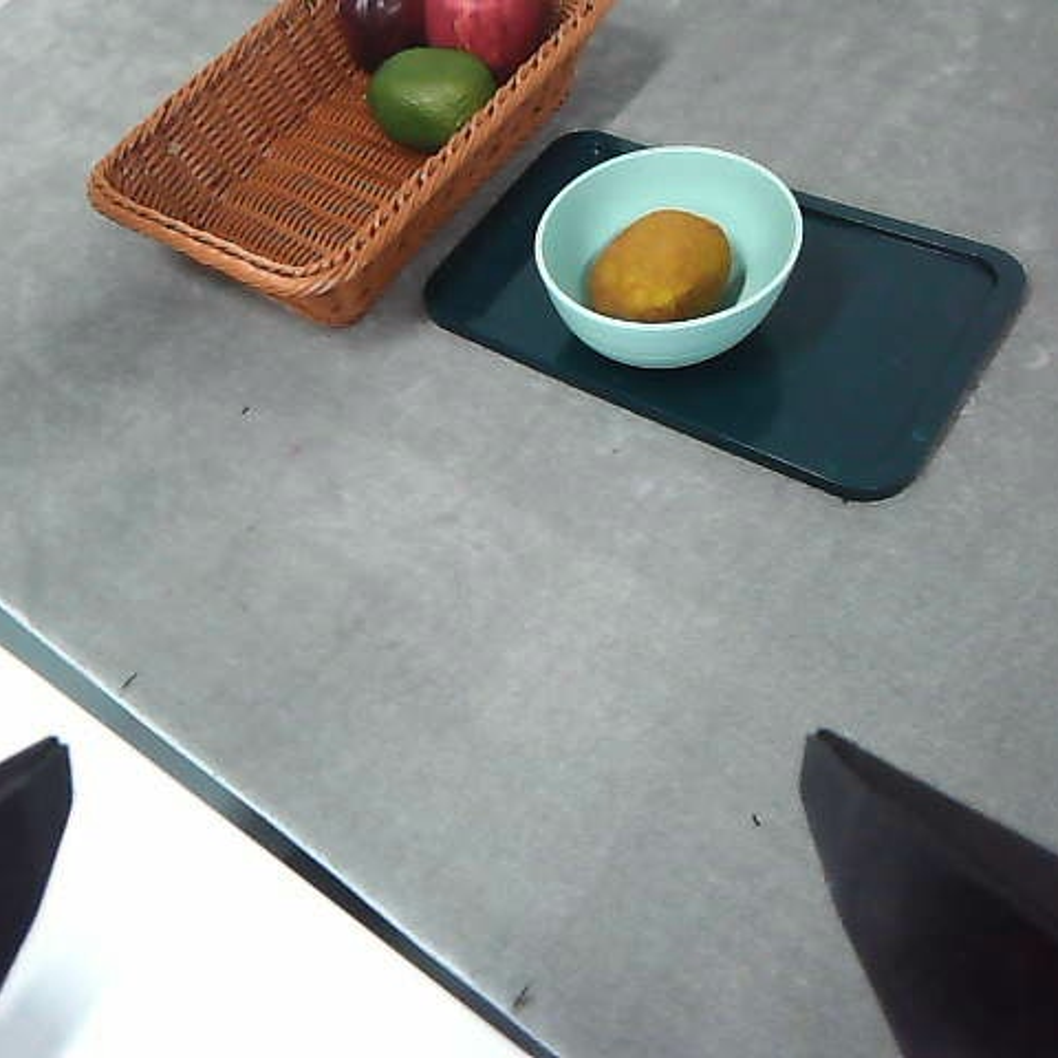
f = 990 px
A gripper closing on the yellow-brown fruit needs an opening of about 6.5 centimeters.
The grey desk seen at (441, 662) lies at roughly 42.6 centimeters from the camera.
